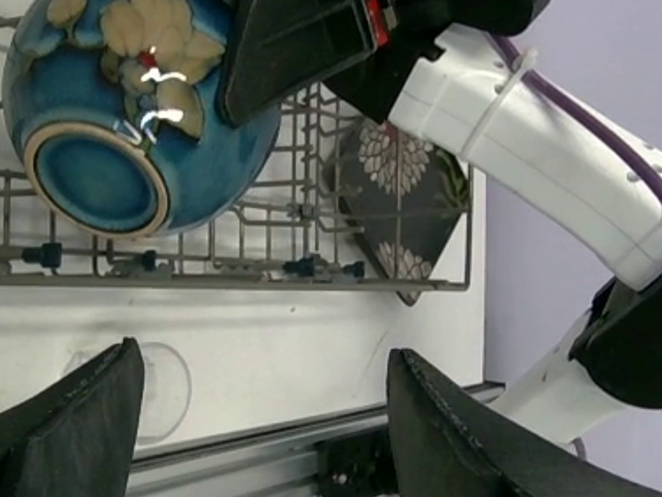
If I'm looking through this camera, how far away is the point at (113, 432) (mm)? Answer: It's roughly 126 millimeters from the lens.
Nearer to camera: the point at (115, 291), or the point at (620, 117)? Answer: The point at (115, 291) is the nearer one.
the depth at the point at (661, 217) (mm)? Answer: Its depth is about 394 millimeters.
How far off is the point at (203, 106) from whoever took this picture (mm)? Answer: The point at (203, 106) sits about 265 millimeters away.
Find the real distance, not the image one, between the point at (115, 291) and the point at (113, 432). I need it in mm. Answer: Roughly 374 millimeters.
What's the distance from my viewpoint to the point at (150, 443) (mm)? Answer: 504 millimeters or so.
